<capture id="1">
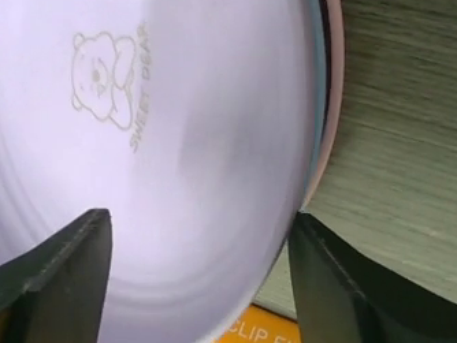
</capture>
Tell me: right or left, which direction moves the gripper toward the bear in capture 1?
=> left
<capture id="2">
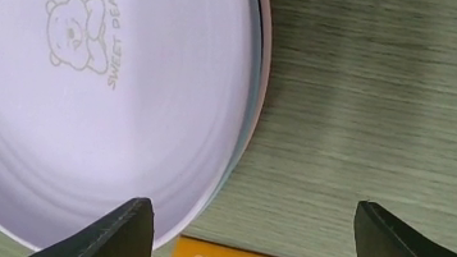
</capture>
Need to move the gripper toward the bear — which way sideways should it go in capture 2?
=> left
